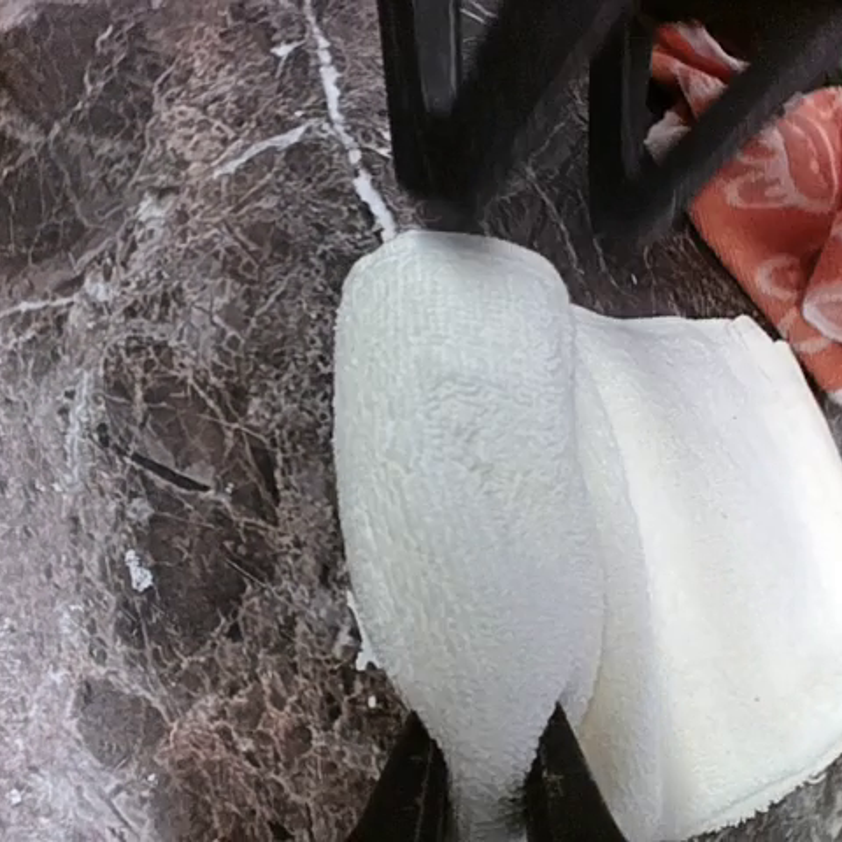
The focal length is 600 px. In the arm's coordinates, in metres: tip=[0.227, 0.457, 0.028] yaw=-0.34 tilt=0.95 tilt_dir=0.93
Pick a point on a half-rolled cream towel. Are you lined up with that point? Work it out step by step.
Half-rolled cream towel: pixel (702, 621)
Where the gripper would land if lowered straight down: (483, 727)
Offset right in the image ≈ 0.053 m
Offset up in the image ≈ 0.019 m
Image right, in the arm's axes = (cos(yaw), sin(yaw)) = (cos(-0.34), sin(-0.34)) = (0.943, -0.333)
Image up, in the arm's axes = (-sin(yaw), cos(yaw)) = (0.333, 0.943)
Move = offset right × image right + offset up × image up = 0.053 × (0.943, -0.333) + 0.019 × (0.333, 0.943) = (0.056, 0.000) m
New position = tip + move = (0.227, 0.457) + (0.056, 0.000) = (0.283, 0.457) m
Length of the move = √(0.056² + 0.000²) = 0.056 m
Lined up (within 0.02 m)? 0.056 ≥ 0.02, so no
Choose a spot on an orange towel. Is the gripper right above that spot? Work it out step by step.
Orange towel: pixel (816, 214)
Where the gripper would land if lowered straight down: (483, 727)
Offset right in the image ≈ 0.125 m
Offset up in the image ≈ 0.154 m
Image right, in the arm's axes = (cos(yaw), sin(yaw)) = (cos(-0.34), sin(-0.34)) = (0.943, -0.333)
Image up, in the arm's axes = (-sin(yaw), cos(yaw)) = (0.333, 0.943)
Move = offset right × image right + offset up × image up = 0.125 × (0.943, -0.333) + 0.154 × (0.333, 0.943) = (0.169, 0.104) m
New position = tip + move = (0.227, 0.457) + (0.169, 0.104) = (0.396, 0.561) m
Length of the move = √(0.169² + 0.104²) = 0.198 m
Lined up (within 0.02 m)? 0.198 ≥ 0.02, so no
